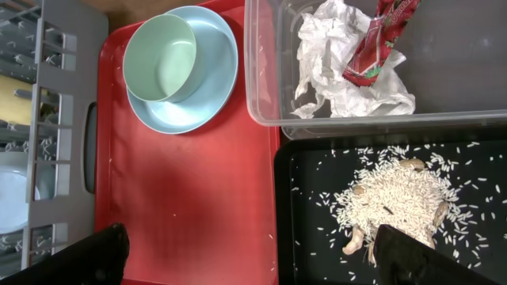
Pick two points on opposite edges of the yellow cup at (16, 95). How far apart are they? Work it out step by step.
Real span ~ 6.6 cm
Edges: (16, 79), (16, 123)
Span in pixels = 123 - 79 = 44 px
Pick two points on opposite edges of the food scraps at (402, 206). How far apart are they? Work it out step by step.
Real span ~ 10.7 cm
Edges: (339, 222), (444, 196)
Span in pixels = sqrt((444 - 339)**2 + (222 - 196)**2) = 108 px
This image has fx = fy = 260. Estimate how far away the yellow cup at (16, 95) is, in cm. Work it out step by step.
Depth = focal length * real span / span in pixels = 260 * 6.6 / 44 = 39.0 cm
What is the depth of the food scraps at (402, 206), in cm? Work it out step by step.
Depth = focal length * real span / span in pixels = 260 * 10.7 / 108 = 25.8 cm
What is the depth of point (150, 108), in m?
0.387
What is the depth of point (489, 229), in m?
0.242
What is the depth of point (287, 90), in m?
0.315
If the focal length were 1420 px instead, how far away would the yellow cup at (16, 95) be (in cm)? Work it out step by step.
Depth = focal length * real span / span in pixels = 1420 * 6.6 / 44 = 213.0 cm
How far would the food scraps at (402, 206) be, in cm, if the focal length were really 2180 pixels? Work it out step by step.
Depth = focal length * real span / span in pixels = 2180 * 10.7 / 108 = 216.0 cm
